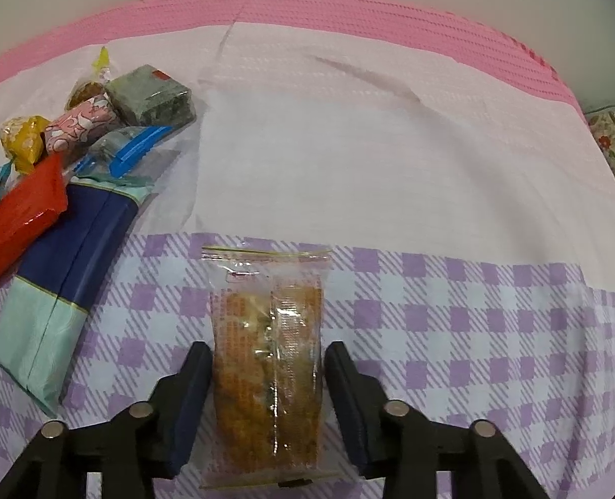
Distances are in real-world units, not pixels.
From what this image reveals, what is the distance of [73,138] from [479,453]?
0.237 metres

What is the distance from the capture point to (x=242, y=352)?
10.4 centimetres

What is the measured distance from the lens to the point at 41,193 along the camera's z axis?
0.118 metres

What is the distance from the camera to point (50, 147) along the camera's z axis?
13.5cm

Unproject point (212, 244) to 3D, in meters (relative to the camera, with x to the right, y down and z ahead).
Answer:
(-0.044, -0.002, 0.140)

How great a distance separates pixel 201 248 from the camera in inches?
5.48

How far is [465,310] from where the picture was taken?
14.2cm

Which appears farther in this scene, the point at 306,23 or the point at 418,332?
the point at 306,23

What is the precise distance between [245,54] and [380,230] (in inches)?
7.22

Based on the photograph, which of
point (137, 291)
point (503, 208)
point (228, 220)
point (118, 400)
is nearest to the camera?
point (118, 400)

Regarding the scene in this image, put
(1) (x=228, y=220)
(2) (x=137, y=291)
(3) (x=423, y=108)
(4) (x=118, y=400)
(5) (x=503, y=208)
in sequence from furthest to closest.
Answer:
(3) (x=423, y=108) > (5) (x=503, y=208) > (1) (x=228, y=220) > (2) (x=137, y=291) > (4) (x=118, y=400)

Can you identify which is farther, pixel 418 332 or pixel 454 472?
pixel 418 332

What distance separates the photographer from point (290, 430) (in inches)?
3.83

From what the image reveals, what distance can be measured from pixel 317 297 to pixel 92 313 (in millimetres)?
105

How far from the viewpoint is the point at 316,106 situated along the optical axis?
0.190 m

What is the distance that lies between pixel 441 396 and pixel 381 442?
0.235 ft

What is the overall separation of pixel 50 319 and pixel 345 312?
0.442ft

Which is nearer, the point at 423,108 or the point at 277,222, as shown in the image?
the point at 277,222

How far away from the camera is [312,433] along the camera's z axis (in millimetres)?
99

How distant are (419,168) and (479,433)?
0.488 feet

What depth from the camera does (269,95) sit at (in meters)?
0.192

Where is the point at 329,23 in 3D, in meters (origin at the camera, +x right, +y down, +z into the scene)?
(0.031, -0.235, 0.263)

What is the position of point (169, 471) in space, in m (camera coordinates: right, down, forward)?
(-0.032, 0.053, 0.056)
